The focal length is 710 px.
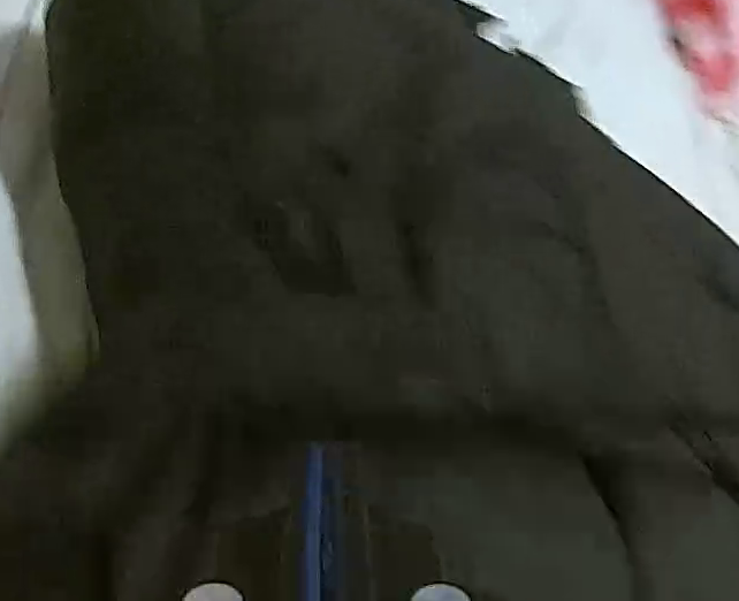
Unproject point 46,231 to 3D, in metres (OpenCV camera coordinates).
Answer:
(-0.126, -0.027, 0.256)

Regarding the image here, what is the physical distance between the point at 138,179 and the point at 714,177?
2.254 ft

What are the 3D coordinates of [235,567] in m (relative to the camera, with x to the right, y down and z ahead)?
(-0.017, 0.036, 0.088)

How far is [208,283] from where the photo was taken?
0.699 ft

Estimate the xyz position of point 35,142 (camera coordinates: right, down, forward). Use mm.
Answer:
(-141, -67, 269)

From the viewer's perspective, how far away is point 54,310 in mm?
244

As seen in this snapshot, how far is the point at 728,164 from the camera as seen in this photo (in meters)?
0.782

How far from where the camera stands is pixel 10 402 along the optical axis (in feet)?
0.716

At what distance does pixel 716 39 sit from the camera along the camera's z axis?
80.8 cm

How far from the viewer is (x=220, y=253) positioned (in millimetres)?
218

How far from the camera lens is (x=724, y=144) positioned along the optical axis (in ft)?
2.633

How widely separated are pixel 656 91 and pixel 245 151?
24.91 inches

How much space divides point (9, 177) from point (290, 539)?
0.226m

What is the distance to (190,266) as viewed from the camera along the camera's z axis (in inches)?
8.43

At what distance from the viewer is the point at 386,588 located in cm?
8.4

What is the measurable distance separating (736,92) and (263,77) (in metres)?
0.831
